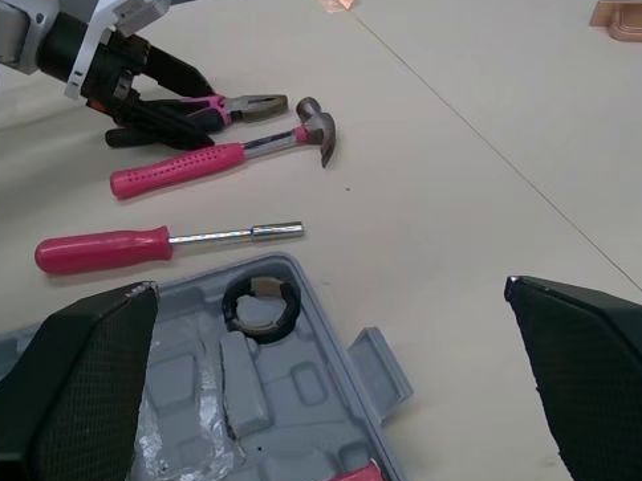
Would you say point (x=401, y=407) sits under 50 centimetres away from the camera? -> Yes
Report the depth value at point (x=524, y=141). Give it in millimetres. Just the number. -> 424
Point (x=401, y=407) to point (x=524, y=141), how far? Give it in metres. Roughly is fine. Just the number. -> 0.26
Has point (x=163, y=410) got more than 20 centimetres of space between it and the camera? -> Yes
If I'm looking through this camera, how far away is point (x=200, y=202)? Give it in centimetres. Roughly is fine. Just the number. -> 39
